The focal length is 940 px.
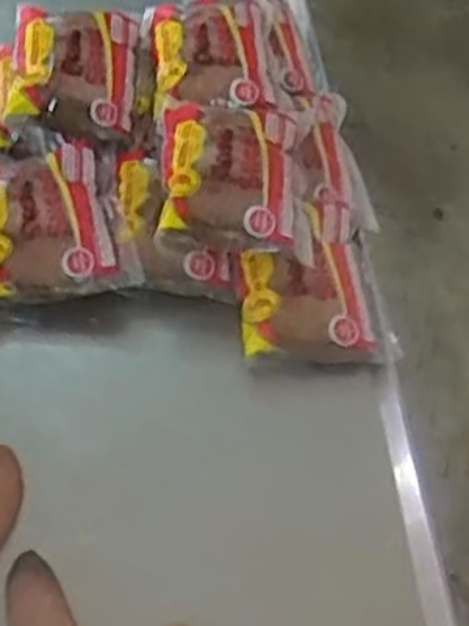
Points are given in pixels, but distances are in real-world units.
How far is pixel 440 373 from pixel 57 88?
3.646ft

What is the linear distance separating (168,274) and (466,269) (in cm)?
123.5

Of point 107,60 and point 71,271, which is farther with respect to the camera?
point 107,60

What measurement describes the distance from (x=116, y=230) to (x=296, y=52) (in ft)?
0.86

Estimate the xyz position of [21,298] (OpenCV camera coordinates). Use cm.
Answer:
(-15.7, -1.1, 69.0)

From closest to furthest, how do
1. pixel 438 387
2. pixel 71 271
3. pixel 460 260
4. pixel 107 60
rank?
pixel 71 271 → pixel 107 60 → pixel 438 387 → pixel 460 260

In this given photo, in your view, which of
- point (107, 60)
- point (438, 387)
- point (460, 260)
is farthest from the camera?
point (460, 260)

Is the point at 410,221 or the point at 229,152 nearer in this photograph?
the point at 229,152

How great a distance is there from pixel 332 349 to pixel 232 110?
0.671 feet

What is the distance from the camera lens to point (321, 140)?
769 millimetres

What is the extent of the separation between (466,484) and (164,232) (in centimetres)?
105.4

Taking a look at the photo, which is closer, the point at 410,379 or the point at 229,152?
the point at 229,152

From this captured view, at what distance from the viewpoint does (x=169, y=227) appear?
26.70 inches

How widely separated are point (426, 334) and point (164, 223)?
1.10m

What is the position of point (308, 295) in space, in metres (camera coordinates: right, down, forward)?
(0.054, -0.013, 0.686)

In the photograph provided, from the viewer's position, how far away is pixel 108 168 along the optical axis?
0.74 m

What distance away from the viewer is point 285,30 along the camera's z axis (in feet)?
2.81

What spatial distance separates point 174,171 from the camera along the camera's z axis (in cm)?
69.4

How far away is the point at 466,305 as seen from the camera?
5.736 feet

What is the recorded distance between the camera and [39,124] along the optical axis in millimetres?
744

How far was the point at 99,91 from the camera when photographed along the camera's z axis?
73.8 cm

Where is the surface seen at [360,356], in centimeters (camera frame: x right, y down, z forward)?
(9.1, 3.1, 69.0)

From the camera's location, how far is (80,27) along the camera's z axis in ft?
2.51
